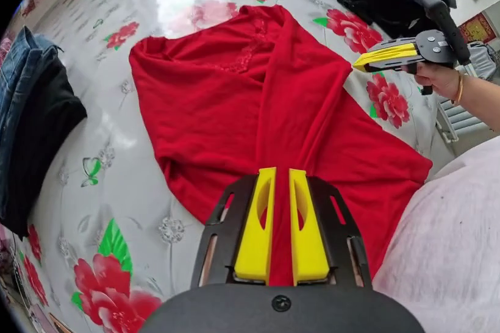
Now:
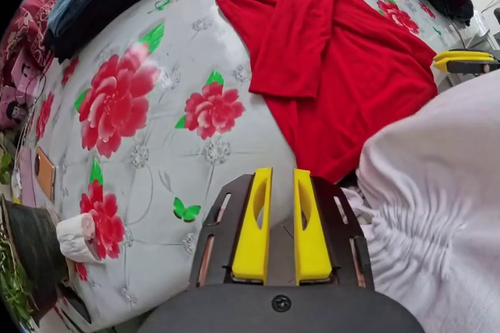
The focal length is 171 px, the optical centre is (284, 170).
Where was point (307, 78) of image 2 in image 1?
hidden
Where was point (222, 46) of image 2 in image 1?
hidden
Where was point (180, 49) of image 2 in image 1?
[166, 272]
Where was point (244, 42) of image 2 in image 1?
hidden
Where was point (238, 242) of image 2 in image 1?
on the gripper
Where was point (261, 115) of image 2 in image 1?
hidden
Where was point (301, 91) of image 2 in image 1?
hidden
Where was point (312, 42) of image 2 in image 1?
hidden
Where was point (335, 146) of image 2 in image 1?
hidden
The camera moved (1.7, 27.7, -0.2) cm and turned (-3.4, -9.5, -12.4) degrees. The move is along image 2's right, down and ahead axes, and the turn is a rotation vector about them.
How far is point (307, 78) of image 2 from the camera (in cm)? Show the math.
In image 1: hidden, so can't triangulate
Depth ≈ 21.5 cm
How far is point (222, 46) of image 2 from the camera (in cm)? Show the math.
In image 1: hidden, so can't triangulate
Depth ≈ 20.9 cm
